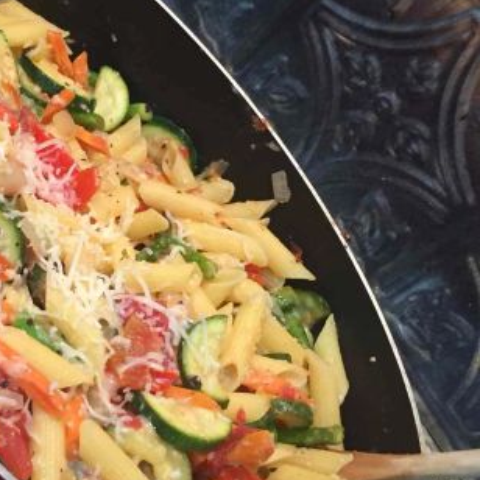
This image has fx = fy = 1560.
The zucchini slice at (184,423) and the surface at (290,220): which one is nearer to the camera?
The zucchini slice at (184,423)
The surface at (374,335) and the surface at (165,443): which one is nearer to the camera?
The surface at (165,443)
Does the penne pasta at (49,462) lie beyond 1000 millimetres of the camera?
No
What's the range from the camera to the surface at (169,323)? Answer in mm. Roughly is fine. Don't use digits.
Six hundred twenty-three millimetres
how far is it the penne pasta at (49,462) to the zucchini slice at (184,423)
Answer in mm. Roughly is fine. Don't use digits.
Sixty-three millimetres
